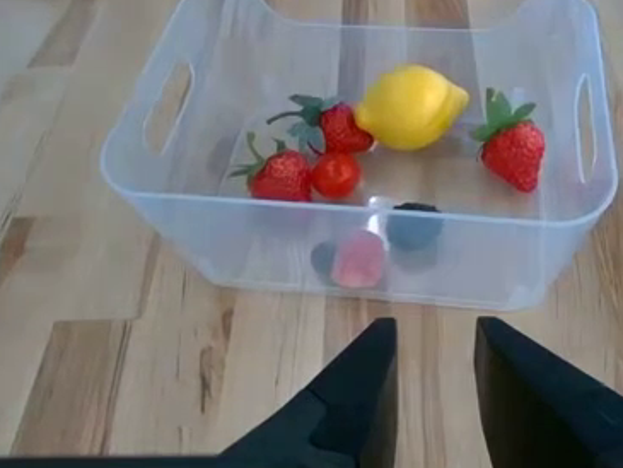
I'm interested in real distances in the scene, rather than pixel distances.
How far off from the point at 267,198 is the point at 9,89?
216mm

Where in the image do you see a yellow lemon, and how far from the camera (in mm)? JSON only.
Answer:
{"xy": [412, 108], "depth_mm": 273}

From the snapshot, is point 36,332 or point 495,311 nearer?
point 495,311

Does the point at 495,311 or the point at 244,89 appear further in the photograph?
the point at 244,89

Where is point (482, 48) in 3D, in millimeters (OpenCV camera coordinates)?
(112, -121, 354)

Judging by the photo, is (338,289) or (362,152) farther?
(362,152)

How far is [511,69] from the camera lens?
337 mm

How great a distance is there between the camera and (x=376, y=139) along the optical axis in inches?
11.64

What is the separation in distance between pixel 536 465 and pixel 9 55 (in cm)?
44.1

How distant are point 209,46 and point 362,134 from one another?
0.312 ft

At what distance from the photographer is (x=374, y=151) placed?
31.8cm

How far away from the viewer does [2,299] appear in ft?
0.978

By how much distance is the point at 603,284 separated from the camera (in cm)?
25.1

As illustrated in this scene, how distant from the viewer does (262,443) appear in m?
0.061

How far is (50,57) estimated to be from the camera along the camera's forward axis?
405mm

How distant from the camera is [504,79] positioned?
33.8 centimetres

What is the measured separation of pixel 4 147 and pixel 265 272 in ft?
0.658

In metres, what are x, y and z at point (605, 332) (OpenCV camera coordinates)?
(0.134, 0.045, 0.238)
